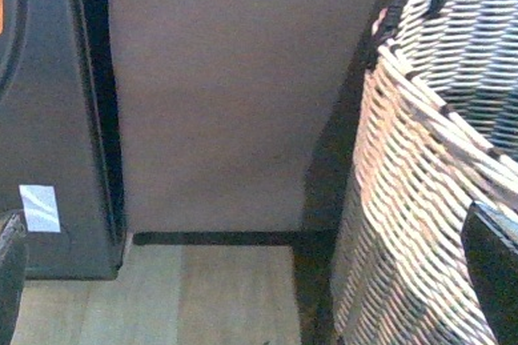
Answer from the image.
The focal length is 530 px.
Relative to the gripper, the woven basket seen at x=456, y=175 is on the right.
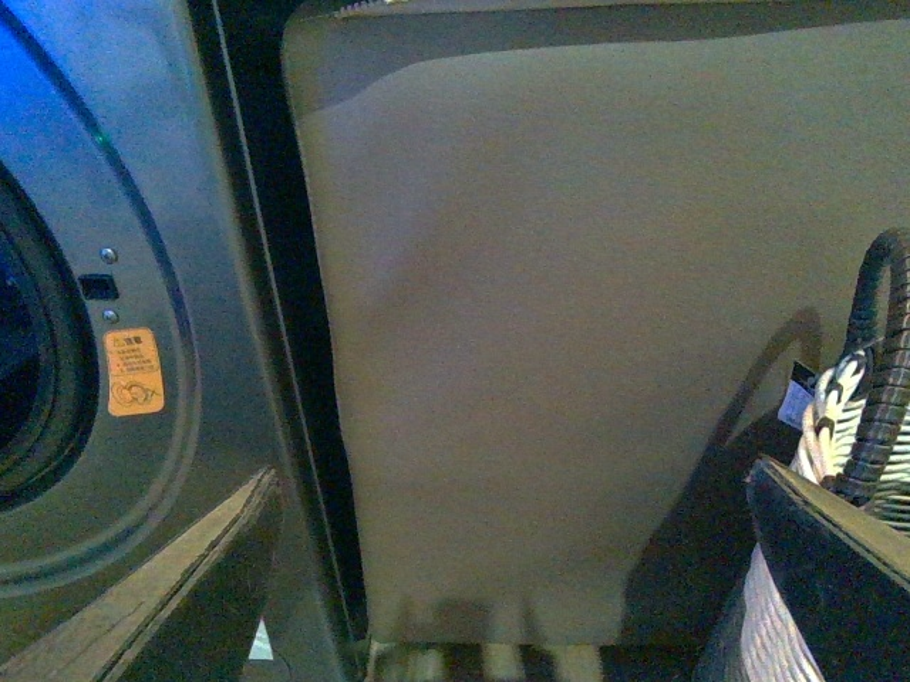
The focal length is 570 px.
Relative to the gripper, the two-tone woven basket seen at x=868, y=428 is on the right.
